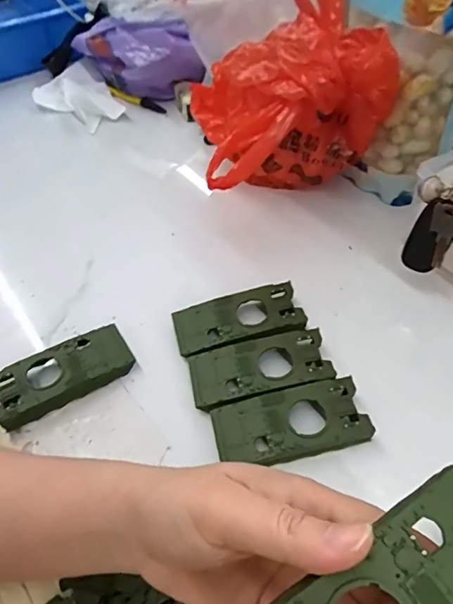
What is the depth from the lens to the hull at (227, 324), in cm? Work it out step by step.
Edges: (176, 339), (300, 308)
Real size across the line of sight: about 10.6 cm
Apparent size = sqrt((300 - 176)^2 + (339 - 308)^2) = 128 px
Focal length: about 460 px
Distance = focal length * real size / apparent size = 460 * 10.6 / 128 = 38.1 cm
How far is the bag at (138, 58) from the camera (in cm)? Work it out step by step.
Edges: (73, 48), (197, 54)
Real size across the line of sight: about 17.0 cm
Apparent size = sqrt((197 - 73)^2 + (54 - 48)^2) = 124 px
Distance = focal length * real size / apparent size = 460 * 17.0 / 124 = 63.1 cm
